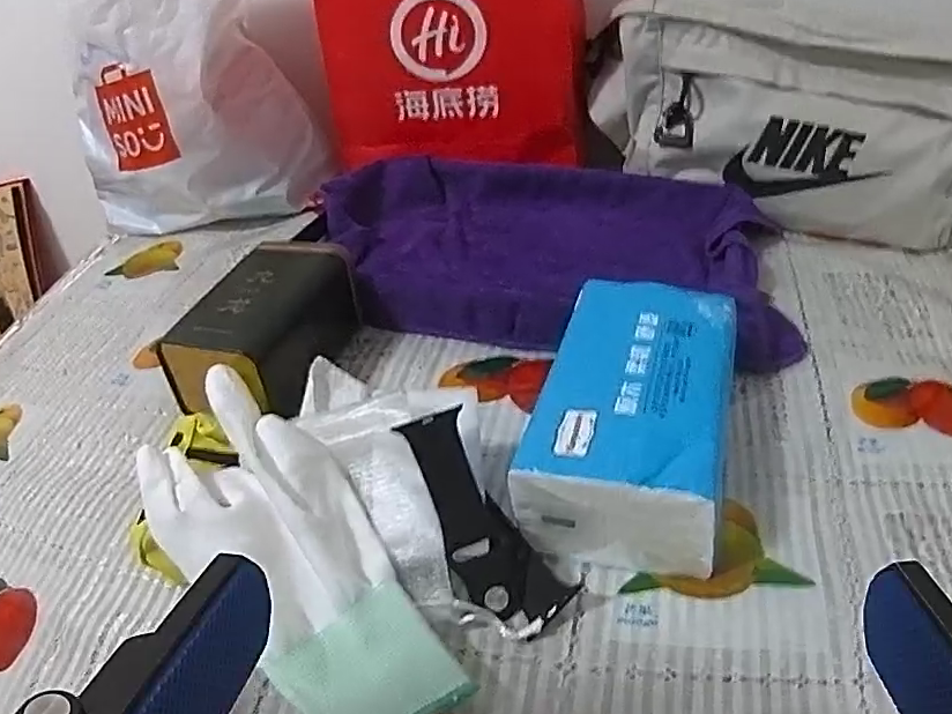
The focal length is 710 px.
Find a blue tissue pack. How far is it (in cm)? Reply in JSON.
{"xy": [618, 468], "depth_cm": 29.0}
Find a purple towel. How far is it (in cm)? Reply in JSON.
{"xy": [458, 248], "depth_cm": 55.2}
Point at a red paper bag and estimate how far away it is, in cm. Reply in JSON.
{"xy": [445, 8], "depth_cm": 54.9}
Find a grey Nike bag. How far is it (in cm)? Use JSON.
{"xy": [862, 134], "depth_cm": 52.1}
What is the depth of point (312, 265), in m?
0.429
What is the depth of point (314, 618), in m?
0.267
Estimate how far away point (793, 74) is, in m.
0.526
